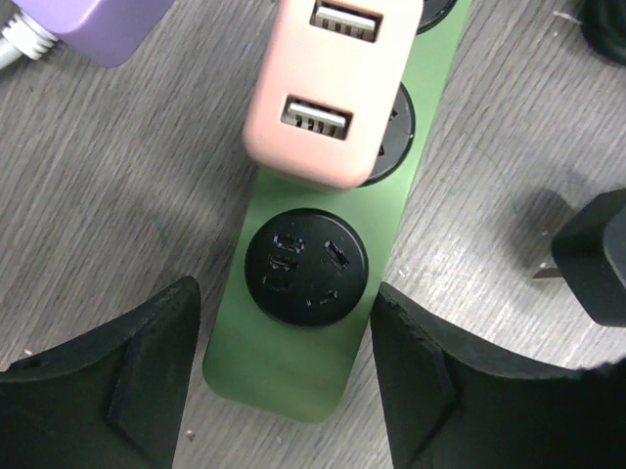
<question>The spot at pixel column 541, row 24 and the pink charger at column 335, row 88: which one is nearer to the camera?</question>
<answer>The pink charger at column 335, row 88.</answer>
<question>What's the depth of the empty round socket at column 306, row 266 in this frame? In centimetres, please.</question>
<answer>Approximately 12.3 centimetres.</answer>
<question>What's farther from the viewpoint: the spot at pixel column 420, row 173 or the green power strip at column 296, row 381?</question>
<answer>The spot at pixel column 420, row 173.</answer>
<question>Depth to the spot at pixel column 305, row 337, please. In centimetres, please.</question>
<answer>Approximately 12.7 centimetres.</answer>
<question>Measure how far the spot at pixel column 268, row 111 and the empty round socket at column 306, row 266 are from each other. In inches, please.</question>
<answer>Approximately 2.3 inches.</answer>
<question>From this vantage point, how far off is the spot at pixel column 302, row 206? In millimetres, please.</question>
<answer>Approximately 123 millimetres.</answer>
